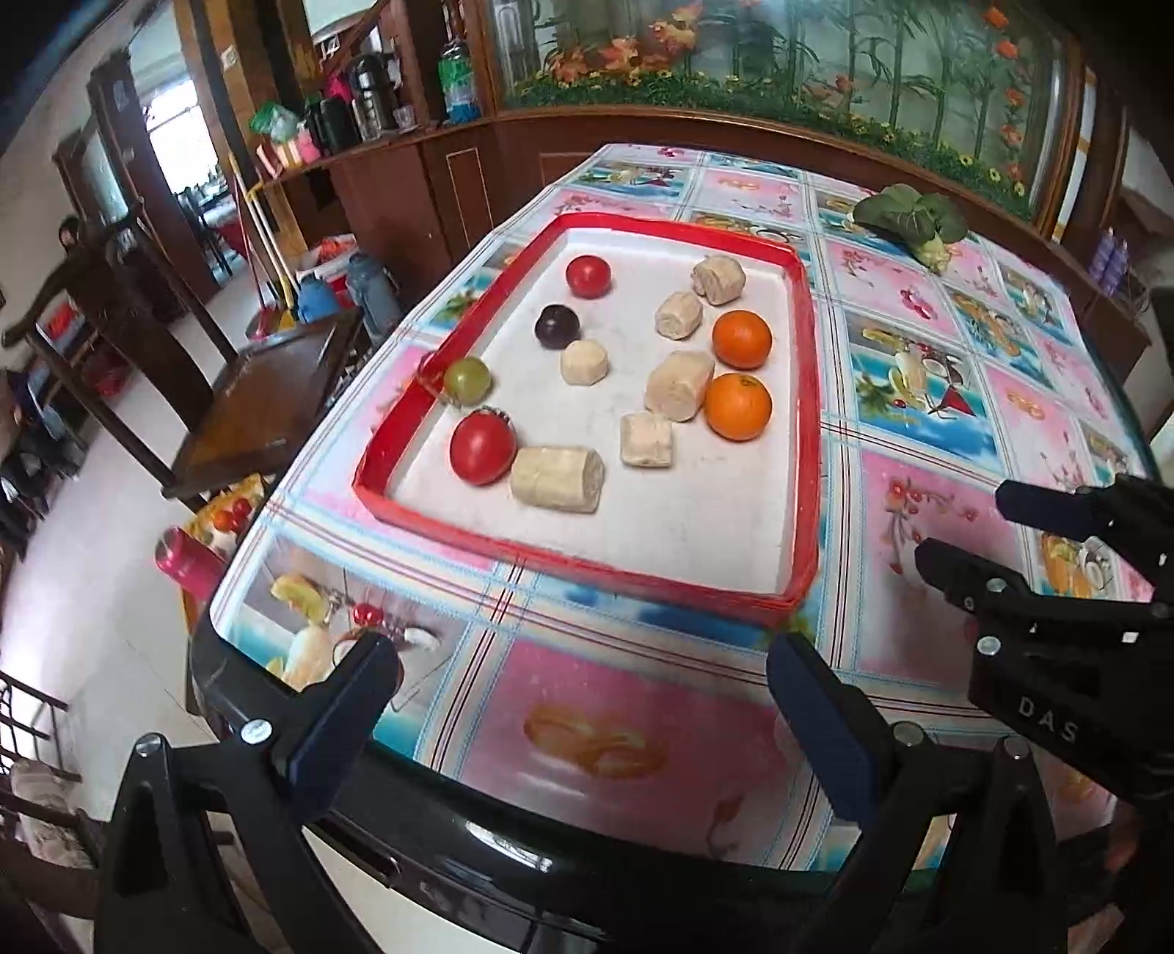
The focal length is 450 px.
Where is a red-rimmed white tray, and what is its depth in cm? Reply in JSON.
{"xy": [719, 531], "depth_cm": 19.2}
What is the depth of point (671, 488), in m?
0.205
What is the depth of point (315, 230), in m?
1.477
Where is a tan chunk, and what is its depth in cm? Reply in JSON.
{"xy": [674, 392], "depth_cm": 20.9}
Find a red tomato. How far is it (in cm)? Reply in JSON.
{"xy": [483, 445], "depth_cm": 19.7}
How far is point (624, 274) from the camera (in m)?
0.308
